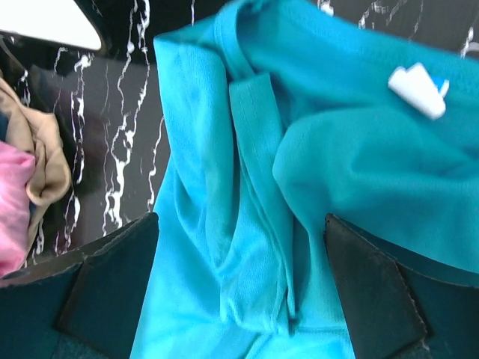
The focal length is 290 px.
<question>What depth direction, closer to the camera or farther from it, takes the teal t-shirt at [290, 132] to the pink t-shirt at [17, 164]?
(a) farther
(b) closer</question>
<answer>(a)</answer>
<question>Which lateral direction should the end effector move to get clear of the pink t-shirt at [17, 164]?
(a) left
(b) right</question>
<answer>(b)</answer>
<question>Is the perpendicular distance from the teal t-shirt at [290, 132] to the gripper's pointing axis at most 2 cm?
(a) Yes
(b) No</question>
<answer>(b)</answer>
